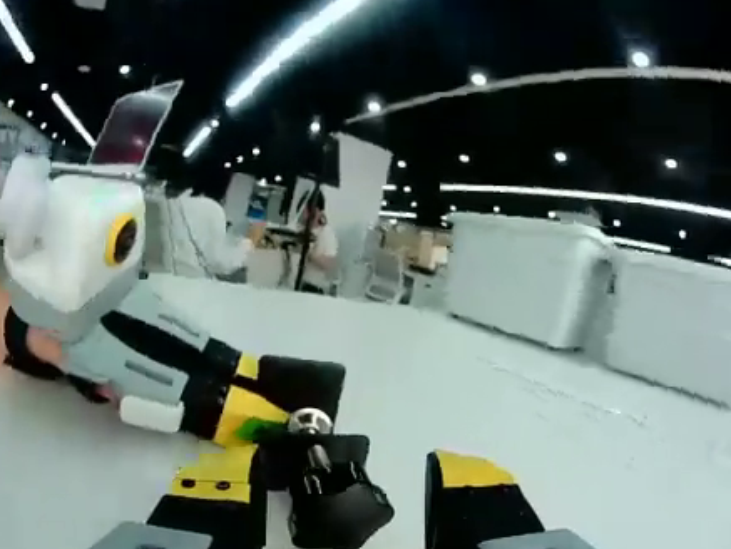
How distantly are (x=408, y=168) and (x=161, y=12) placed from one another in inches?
160.13

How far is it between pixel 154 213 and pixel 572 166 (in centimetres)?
491.8

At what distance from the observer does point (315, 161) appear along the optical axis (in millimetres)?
2020

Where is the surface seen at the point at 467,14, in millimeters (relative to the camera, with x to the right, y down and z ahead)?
(860, -2132, 2232)

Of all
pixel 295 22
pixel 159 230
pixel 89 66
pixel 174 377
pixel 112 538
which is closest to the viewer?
pixel 112 538

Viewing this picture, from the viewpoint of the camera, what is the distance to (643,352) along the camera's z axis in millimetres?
512

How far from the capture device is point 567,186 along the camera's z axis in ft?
14.596

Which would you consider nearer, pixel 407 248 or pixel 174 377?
pixel 174 377

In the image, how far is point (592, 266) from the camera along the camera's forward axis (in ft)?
2.181

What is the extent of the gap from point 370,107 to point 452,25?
1.878 metres

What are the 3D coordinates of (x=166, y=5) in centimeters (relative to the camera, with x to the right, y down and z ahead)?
(-185.1, -259.0, 222.3)

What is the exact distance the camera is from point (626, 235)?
4265mm

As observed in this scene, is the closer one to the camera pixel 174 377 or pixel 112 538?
pixel 112 538

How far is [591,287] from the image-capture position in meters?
0.683

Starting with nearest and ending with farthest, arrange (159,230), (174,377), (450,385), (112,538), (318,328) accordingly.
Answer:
(112,538), (174,377), (450,385), (318,328), (159,230)

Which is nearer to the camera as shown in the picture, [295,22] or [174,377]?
[174,377]

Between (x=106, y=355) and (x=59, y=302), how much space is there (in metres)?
0.037

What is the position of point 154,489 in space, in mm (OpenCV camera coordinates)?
(-92, 95, 113)

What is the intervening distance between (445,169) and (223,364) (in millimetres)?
5380

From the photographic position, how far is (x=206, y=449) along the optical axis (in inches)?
6.19

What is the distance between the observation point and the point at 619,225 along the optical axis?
433.7 cm

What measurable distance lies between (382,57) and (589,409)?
145.37 inches

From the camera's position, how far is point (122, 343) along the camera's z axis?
14.4 cm
